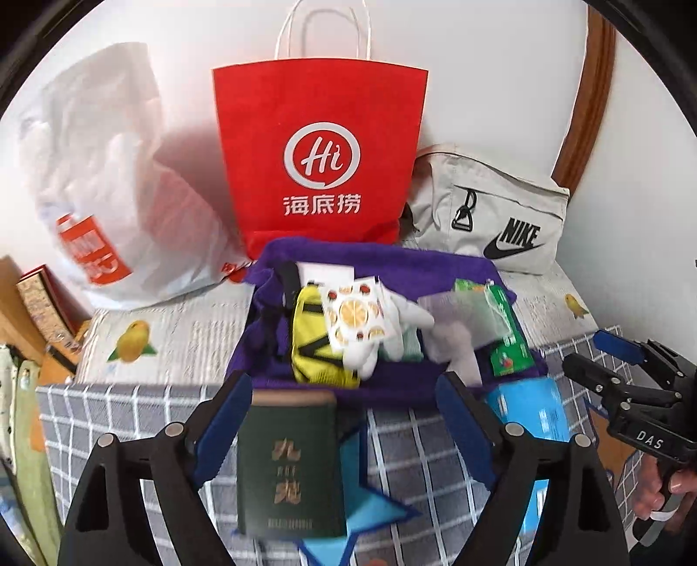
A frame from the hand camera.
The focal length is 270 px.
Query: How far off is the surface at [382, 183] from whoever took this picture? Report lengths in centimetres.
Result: The estimated depth of the surface at [382, 183] from the camera is 30.2 cm.
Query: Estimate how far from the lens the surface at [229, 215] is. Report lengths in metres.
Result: The z-distance from the camera to the surface at [229, 215] is 0.340 m.
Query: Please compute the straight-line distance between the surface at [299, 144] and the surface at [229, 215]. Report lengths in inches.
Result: The distance separating the surface at [299, 144] and the surface at [229, 215] is roughly 6.0 in.
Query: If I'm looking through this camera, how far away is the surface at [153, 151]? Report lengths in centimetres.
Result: The range from the camera to the surface at [153, 151] is 18.3 cm.
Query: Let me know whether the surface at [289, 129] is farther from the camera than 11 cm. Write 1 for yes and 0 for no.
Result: 1
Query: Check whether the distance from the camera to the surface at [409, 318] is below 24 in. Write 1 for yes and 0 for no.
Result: 1
